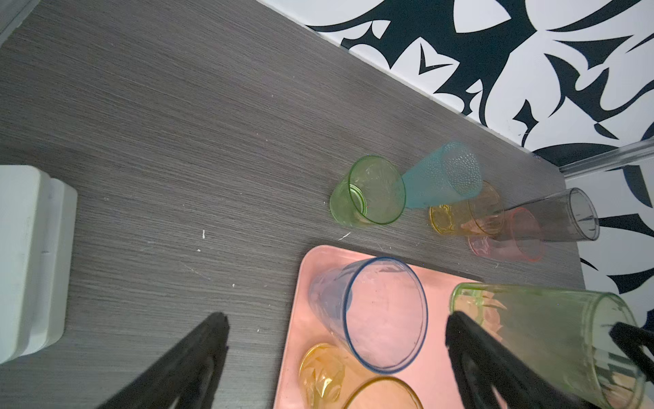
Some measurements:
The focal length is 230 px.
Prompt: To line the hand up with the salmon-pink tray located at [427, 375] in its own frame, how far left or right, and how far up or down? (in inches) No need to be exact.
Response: right by 6, then down by 12

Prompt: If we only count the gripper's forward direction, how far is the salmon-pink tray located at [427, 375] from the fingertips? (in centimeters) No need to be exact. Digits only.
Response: 13

